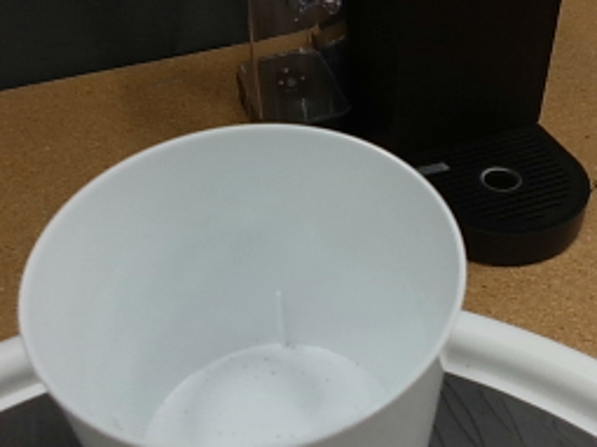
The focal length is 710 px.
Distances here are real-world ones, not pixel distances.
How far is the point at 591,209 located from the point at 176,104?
36.5cm

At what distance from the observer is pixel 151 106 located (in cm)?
65.5

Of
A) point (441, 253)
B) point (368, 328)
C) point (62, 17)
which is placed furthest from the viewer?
point (62, 17)

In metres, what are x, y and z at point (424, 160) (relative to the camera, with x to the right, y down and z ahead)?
(0.093, -0.046, 0.525)

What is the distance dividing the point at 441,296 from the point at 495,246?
0.36 m

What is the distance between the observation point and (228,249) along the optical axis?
0.523 ft

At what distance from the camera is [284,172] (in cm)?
14.5

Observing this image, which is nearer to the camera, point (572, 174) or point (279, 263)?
point (279, 263)

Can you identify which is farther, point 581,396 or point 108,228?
point 581,396

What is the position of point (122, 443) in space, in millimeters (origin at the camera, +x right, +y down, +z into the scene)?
(-22, 28, 91)

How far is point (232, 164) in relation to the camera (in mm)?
144

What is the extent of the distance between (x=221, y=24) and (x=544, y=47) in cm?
34.2

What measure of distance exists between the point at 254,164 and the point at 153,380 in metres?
0.06

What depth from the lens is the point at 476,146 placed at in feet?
1.75

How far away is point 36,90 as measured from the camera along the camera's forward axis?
27.00 inches

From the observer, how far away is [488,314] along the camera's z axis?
0.45 metres

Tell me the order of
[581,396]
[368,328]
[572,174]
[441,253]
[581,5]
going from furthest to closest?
[581,5]
[572,174]
[581,396]
[368,328]
[441,253]

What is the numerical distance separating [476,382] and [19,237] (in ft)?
1.35

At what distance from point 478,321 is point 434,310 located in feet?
0.25

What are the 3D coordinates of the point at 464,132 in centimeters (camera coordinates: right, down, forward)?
(12.4, -6.8, 53.5)

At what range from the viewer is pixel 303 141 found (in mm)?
138

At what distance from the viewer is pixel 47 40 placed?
68.2 cm

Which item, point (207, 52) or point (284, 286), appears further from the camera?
point (207, 52)
